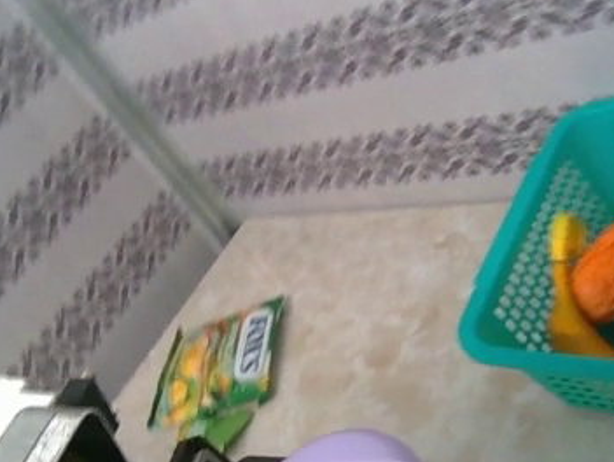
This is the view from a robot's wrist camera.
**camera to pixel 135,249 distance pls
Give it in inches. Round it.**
36in

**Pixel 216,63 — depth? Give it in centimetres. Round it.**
78cm

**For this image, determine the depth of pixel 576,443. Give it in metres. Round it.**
0.47m

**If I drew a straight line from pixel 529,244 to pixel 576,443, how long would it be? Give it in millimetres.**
146mm

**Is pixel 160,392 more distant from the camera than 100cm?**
no

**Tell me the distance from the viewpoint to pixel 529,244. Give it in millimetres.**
508mm

